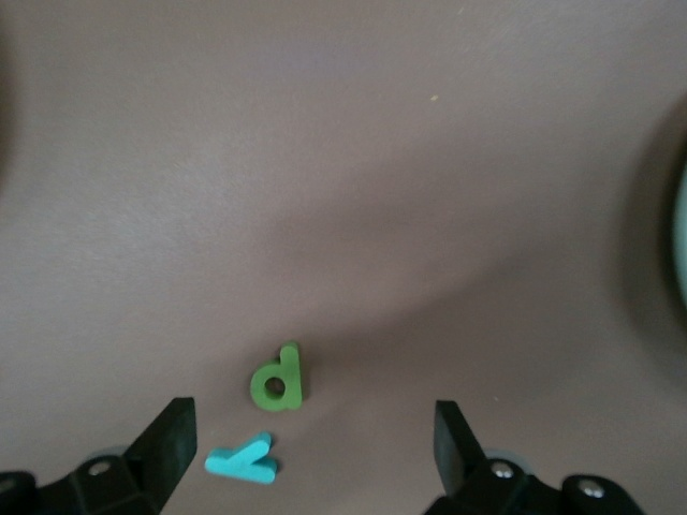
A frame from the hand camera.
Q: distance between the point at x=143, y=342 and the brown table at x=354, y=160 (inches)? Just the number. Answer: 5
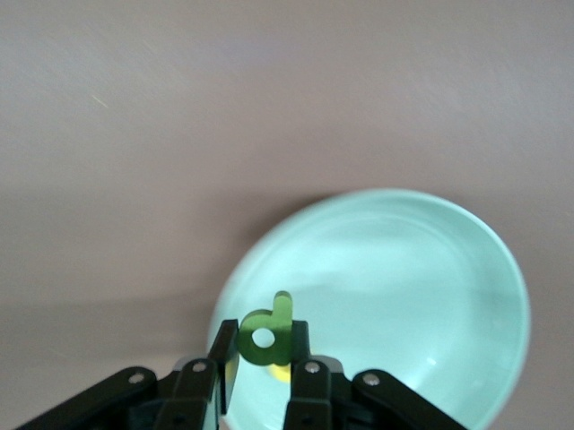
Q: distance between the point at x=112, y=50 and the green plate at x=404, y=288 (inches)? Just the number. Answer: 9
